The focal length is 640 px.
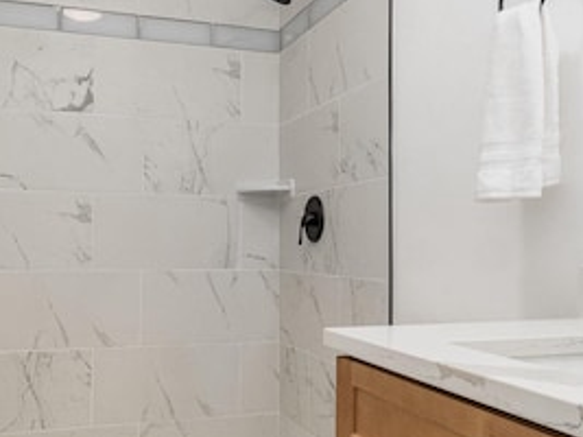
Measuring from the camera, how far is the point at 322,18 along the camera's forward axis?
2354 mm

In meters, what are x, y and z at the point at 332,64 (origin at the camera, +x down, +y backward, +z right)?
(-0.53, -2.25, 0.14)

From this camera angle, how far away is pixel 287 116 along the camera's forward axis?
2.65 m

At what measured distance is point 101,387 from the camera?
2.43m

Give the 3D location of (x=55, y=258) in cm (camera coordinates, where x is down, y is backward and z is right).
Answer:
(15, -239, -90)

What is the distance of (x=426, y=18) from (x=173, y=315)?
148cm

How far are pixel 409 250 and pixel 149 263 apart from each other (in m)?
1.15

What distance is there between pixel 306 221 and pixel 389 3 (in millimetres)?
804

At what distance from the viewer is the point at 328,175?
227 centimetres

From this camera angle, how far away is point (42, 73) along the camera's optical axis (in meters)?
2.39

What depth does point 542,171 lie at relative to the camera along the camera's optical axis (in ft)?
4.01

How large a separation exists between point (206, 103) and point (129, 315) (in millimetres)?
903

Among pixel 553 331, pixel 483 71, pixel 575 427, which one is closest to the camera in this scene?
pixel 575 427

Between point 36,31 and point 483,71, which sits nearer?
point 483,71

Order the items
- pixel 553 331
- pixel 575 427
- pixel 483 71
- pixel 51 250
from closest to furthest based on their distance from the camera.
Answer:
pixel 575 427, pixel 553 331, pixel 483 71, pixel 51 250

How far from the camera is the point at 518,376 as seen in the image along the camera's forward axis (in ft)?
2.42

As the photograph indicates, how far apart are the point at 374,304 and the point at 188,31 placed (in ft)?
4.52

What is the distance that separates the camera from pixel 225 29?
8.71 ft

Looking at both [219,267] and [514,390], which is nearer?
[514,390]

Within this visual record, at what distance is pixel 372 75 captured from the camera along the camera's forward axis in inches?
78.2

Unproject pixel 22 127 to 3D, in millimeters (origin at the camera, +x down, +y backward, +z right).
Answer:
(-337, -2358, -1005)

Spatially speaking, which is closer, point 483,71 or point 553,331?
point 553,331

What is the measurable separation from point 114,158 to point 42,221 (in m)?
0.36
